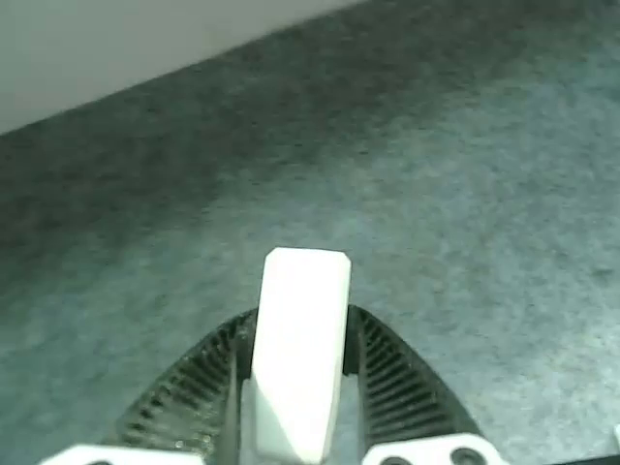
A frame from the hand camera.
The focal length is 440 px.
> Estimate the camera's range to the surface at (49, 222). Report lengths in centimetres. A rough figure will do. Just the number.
23
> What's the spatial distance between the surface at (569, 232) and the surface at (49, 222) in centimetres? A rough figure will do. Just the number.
27
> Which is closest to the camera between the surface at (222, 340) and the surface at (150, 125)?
surface at (222, 340)
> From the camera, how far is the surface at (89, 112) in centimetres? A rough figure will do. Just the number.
25
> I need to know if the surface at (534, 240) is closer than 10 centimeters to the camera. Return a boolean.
false
